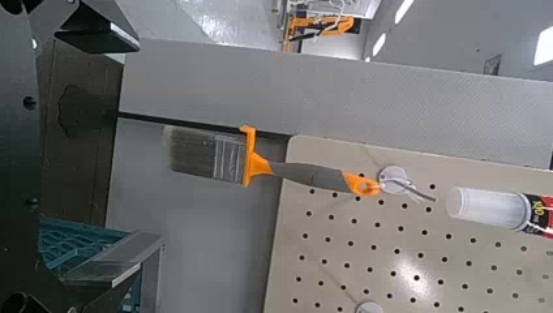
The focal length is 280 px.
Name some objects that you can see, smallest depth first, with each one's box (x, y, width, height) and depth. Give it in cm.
clear capped spray can: [446, 188, 107, 51]; 23.6 cm
teal plastic crate: [39, 218, 102, 95]; 26.3 cm
orange and gray paintbrush: [164, 125, 217, 71]; 30.2 cm
white plastic hook: [378, 166, 59, 36]; 34.4 cm
beige pegboard: [265, 136, 288, 177]; 35.9 cm

